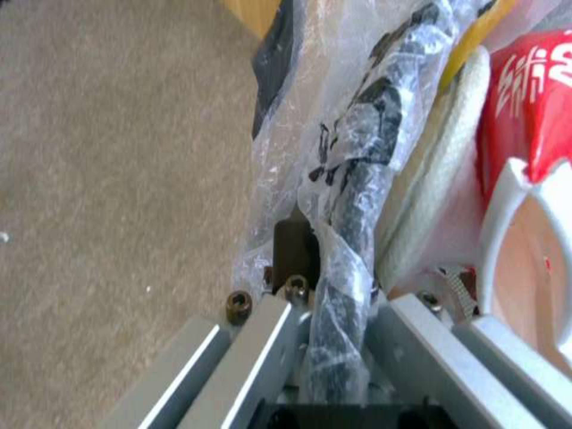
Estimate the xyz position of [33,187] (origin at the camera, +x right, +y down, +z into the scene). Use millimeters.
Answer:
(-359, -32, 414)

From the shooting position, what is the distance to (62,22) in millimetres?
511

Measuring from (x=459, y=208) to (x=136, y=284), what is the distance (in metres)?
0.378

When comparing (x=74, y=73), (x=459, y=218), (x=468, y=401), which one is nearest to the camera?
(x=468, y=401)

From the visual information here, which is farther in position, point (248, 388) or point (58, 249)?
point (58, 249)

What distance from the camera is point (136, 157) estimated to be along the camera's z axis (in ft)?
1.424

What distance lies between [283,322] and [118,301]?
0.360 metres

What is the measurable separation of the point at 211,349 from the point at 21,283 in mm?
437

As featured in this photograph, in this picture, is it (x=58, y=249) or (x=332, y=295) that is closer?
(x=332, y=295)

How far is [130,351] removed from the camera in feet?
1.158

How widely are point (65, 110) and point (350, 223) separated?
0.530 m

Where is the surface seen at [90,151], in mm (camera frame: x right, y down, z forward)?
(-290, -75, 434)

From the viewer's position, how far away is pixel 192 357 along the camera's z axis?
0.247ft

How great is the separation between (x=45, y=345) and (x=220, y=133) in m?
0.305

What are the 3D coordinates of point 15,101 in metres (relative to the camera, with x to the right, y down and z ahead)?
(-0.426, -0.138, 0.460)

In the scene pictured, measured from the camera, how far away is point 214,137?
0.449 meters

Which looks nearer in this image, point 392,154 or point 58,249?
point 392,154

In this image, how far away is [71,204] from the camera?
1.337ft

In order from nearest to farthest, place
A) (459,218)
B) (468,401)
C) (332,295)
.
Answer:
(468,401) < (332,295) < (459,218)

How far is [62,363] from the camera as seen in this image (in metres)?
0.347

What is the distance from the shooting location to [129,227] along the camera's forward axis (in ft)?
1.315

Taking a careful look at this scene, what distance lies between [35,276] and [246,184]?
0.290 m

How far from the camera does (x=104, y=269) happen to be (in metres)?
0.382
